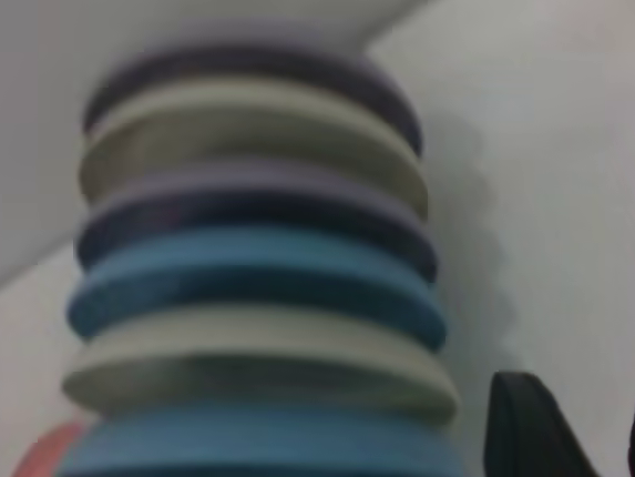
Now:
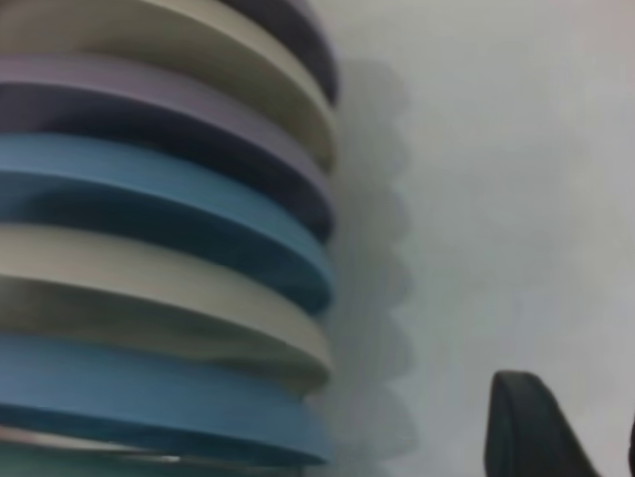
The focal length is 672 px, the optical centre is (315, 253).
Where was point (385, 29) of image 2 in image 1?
[452, 83]
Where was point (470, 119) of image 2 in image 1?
[546, 151]
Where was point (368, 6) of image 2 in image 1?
[434, 65]
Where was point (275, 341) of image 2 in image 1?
[406, 371]
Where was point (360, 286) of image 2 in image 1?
[466, 318]
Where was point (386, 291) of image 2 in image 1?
[491, 319]
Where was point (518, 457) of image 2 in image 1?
on the gripper
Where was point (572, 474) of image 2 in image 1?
on the gripper
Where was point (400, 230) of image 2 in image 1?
[496, 261]
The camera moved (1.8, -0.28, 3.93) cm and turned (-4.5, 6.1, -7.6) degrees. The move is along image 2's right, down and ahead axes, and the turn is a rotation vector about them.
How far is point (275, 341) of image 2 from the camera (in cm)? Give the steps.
Same point in image 1: (406, 371)
Lens distortion: small
Corrected for the turn = (406, 371) rotated by (4.5, -6.1, 7.6) degrees = (321, 323)
Parallax in x = 321 - 275 = 46 px
Pixels from centre = 321 - 315 = 6 px
Depth = (focal length · move right - pixels from centre · move ahead) / parallax = (672 · 1.8 - 6 · 3.93) / 46 = (1209.6 - 23.58) / 46 = 1186.02 / 46 = 25.8 cm
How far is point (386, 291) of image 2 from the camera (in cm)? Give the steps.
Same point in image 1: (491, 319)
Lens distortion: small
Corrected for the turn = (491, 319) rotated by (4.5, -6.1, 7.6) degrees = (409, 283)
Parallax in x = 409 - 386 = 23 px
Pixels from centre = 409 - 315 = 94 px
Depth = (focal length · move right - pixels from centre · move ahead) / parallax = (672 · 1.8 - 94 · 3.93) / 23 = (1209.6 - 369.42) / 23 = 840.18 / 23 = 36.5 cm
